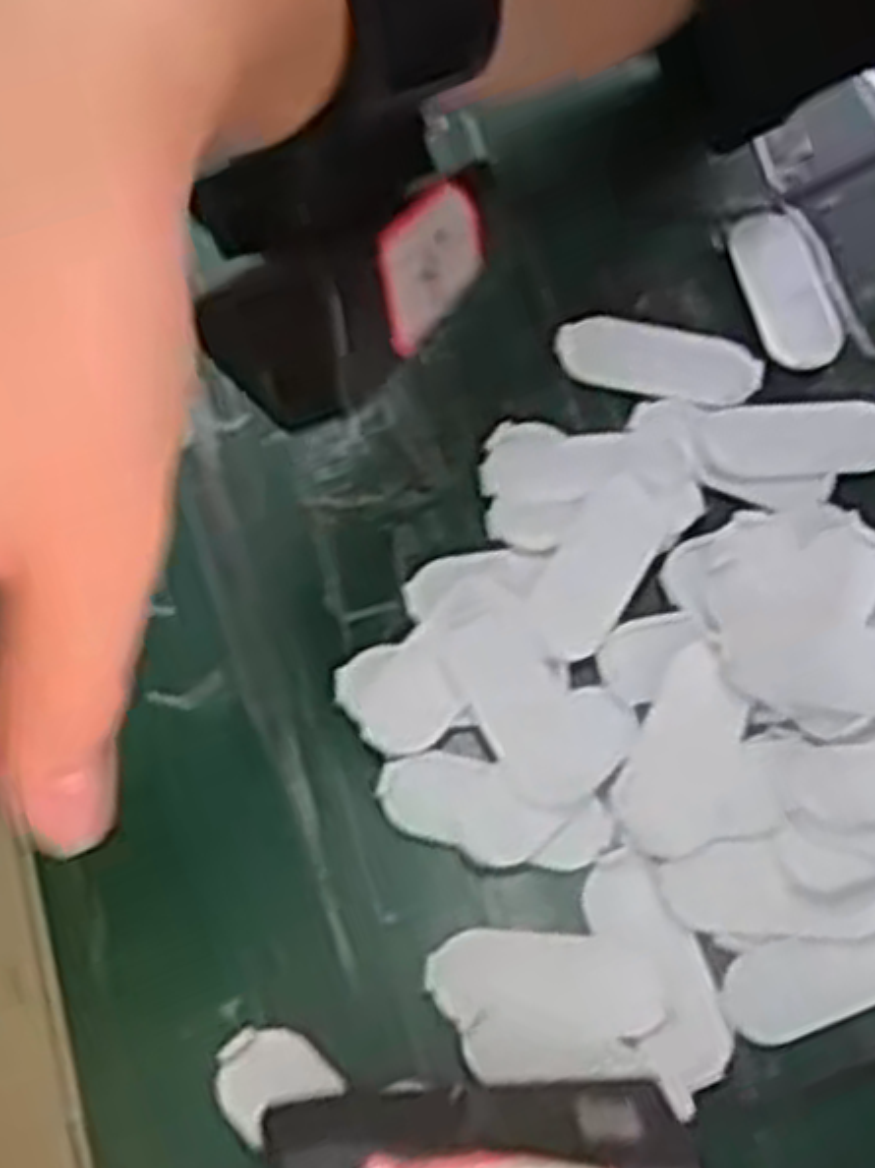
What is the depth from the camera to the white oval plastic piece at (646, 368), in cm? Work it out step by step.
Edges: (555, 345), (763, 381)
True span across the view ≈ 5.3 cm
Apparent span = √((763 − 555)² + (381 − 345)²) = 211 px
Focal length ≈ 1490 px
Depth = focal length × true span ÷ apparent span = 1490 × 5.3 ÷ 211 = 37.4 cm
